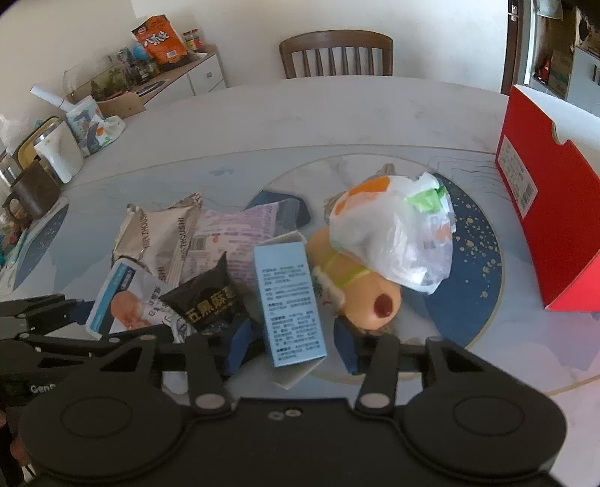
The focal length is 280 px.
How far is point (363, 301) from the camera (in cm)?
13.5
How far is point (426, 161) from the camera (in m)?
0.284
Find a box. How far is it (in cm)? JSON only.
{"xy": [294, 339], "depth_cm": 13.7}
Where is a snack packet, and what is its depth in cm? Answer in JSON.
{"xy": [159, 46], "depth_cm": 76.2}
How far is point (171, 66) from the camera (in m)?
0.839
